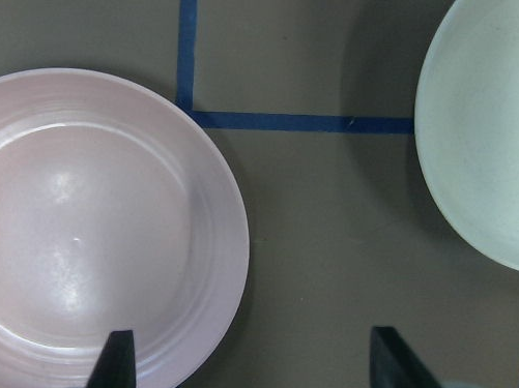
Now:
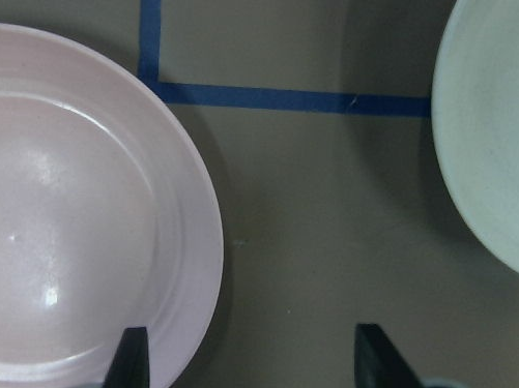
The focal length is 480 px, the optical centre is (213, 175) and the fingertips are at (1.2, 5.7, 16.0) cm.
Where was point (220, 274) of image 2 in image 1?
[246, 267]
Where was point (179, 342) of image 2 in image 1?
[211, 326]
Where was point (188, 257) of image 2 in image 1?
[218, 253]
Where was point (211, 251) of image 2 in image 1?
[238, 248]
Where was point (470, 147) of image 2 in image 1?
[448, 157]
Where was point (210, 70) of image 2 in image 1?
[234, 100]
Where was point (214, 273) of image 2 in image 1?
[241, 267]
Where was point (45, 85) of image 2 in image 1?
[101, 115]
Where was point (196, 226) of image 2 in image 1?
[225, 227]
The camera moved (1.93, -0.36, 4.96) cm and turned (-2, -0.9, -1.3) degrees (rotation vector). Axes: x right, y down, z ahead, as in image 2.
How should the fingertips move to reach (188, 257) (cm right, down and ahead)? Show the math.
Same point in image 1: (218, 253)
Lens distortion: small
Corrected for the turn = (218, 253) rotated by (2, 0.9, 1.3) degrees = (224, 236)
Shift in x = 224 − 188 = 36 px
Pixels from centre = 224 − 213 = 11 px
Depth = (focal length × move right − pixels from centre × move ahead) / shift = (480 × 1.93 − 11 × 4.96) / 36 = (926.4 − 54.56) / 36 = 871.84 / 36 = 24.2 cm
Right of the camera = (x − centre x) × depth / focal length = (188 − 213) × 24.2 / 480 = -1.3 cm
Down from the camera = (y − centre y) × depth / focal length = (257 − 175) × 24.2 / 480 = 4.1 cm
From the fingertips = (right, down, depth) − fingertips = (-1.3, 4.1, 24.2) − (1.2, 5.7, 16.0) = (-2.5, -1.6, 8.2) cm
If I closed now, would that point be between the fingertips? no
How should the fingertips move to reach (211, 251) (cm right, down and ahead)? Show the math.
Same point in image 1: (238, 248)
Lens distortion: small
Corrected for the turn = (238, 248) rotated by (2, 0.9, 1.3) degrees = (244, 232)
Shift in x = 244 − 211 = 33 px
Pixels from centre = 244 − 213 = 31 px
Depth = (focal length × move right − pixels from centre × move ahead) / shift = (480 × 1.93 − 31 × 4.96) / 33 = (926.4 − 153.76) / 33 = 772.64 / 33 = 23.4 cm
Right of the camera = (x − centre x) × depth / focal length = (211 − 213) × 23.4 / 480 = -0.1 cm
Down from the camera = (y − centre y) × depth / focal length = (251 − 175) × 23.4 / 480 = 3.7 cm
From the fingertips = (right, down, depth) − fingertips = (-0.1, 3.7, 23.4) − (1.2, 5.7, 16.0) = (-1.3, -2.0, 7.4) cm
If I closed now, would that point be between the fingertips? no
